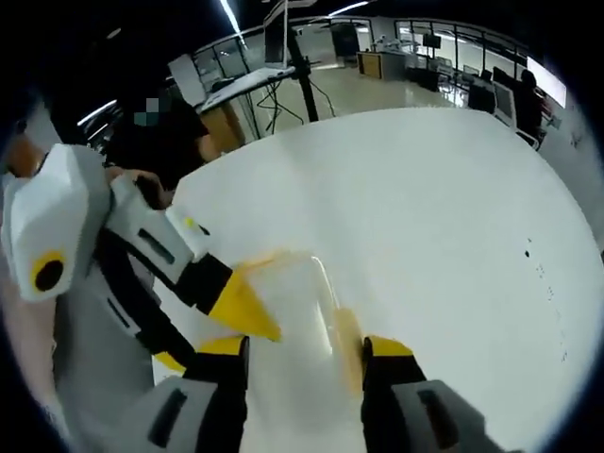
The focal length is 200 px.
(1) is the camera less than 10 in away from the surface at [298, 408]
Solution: Yes.
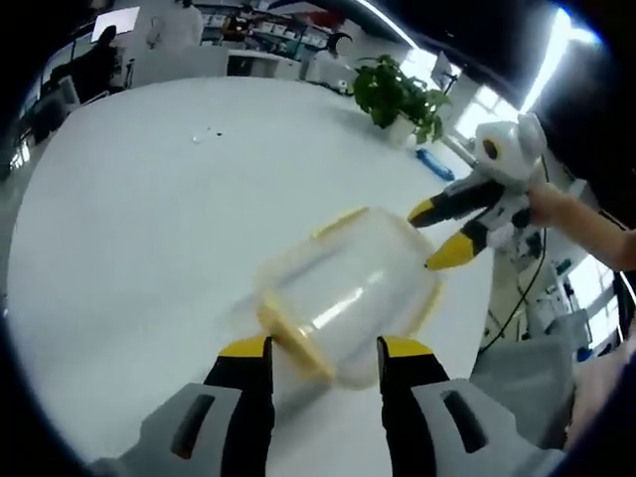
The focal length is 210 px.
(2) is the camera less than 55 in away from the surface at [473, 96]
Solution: No.
